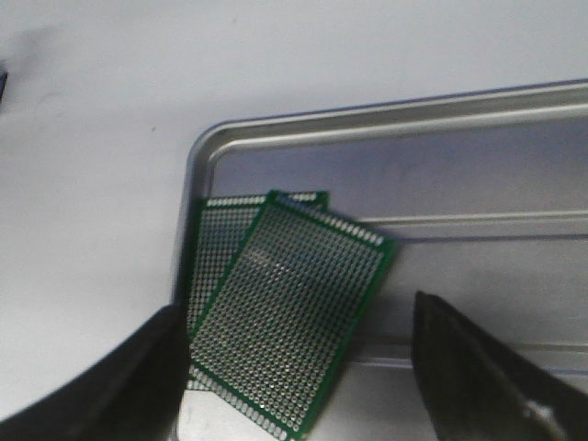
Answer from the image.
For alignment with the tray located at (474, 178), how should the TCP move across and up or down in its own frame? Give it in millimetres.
66 millimetres to the right / 21 millimetres up.
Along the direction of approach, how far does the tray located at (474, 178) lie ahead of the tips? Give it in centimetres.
About 7.0 centimetres.
